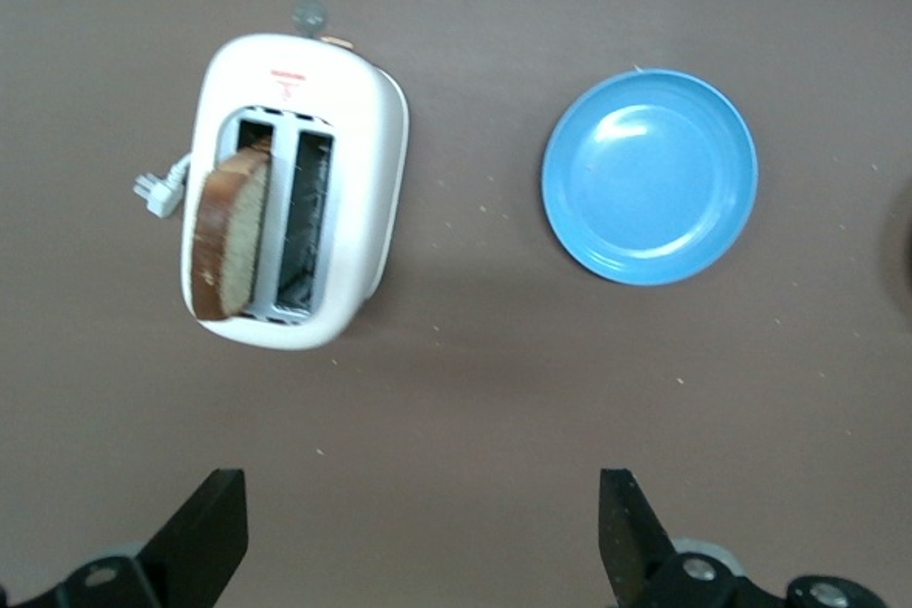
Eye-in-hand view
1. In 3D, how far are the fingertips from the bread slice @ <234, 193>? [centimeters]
24.7 cm
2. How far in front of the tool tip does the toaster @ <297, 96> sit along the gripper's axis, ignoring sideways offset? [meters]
0.253 m
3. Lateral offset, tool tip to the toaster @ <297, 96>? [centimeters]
10.2 cm to the left
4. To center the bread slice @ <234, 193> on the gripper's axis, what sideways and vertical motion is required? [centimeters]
12.5 cm to the left / 8.2 cm up
